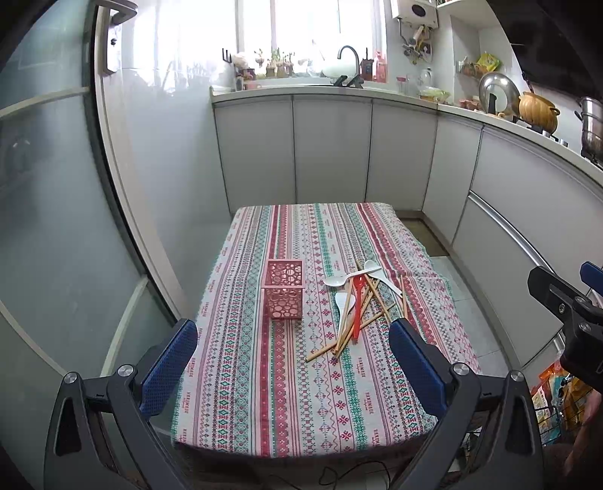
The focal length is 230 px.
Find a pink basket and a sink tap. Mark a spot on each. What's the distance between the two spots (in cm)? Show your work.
Pink basket: at (281, 286), depth: about 41.0 cm
Sink tap: at (357, 65), depth: about 110.6 cm
Gap across the image: about 137.6 cm
Depth gap = 110.6 - 41.0 = 69.6 cm
Distance = sqrt(gap across the image^2 + depth gap^2) = sqrt(137.6^2 + 69.6^2) = 154.2 cm
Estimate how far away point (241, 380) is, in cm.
36.2
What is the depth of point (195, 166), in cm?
86.1
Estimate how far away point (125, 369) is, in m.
0.06
